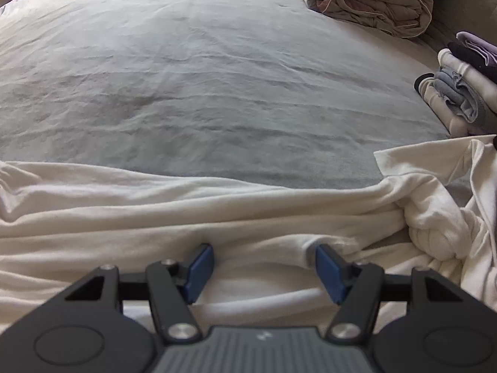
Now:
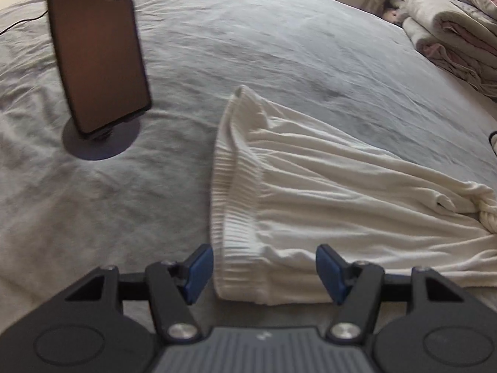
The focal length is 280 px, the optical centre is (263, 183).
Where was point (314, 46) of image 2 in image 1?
[148, 40]
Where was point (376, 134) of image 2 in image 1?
[203, 147]
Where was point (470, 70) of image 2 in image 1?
[378, 15]
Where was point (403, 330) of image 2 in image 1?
on the gripper
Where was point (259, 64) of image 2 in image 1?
[53, 96]
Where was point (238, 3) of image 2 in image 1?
[80, 18]
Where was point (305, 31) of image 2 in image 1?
[146, 25]
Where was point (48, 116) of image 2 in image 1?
out of view
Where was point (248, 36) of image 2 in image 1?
[61, 59]
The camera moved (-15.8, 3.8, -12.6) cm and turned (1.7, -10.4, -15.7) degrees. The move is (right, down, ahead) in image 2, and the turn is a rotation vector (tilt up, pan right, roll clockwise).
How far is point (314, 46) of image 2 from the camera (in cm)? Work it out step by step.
Same point in image 1: (148, 40)
Lens distortion: too large to triangulate
Estimated depth ≈ 55.0 cm
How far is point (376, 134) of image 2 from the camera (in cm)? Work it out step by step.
Same point in image 1: (203, 147)
Lens distortion: too large to triangulate
Estimated depth ≈ 36.7 cm
